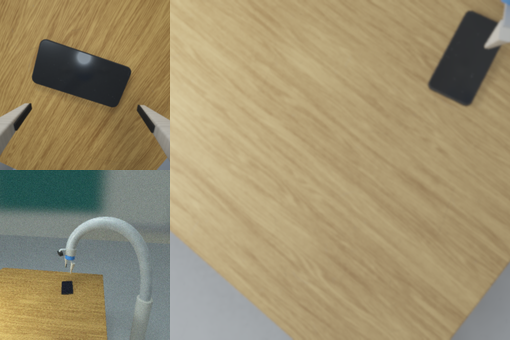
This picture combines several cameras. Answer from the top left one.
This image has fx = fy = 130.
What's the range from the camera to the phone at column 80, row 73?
~0.227 meters.
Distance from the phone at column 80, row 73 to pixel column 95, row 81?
~0.029 meters.
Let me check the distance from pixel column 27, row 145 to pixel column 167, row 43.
~0.318 meters.
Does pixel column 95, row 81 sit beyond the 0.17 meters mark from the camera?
Yes.
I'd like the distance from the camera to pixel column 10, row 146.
~0.270 meters.
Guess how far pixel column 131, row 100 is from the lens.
~0.247 meters.
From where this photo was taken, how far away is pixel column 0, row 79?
~0.237 meters.
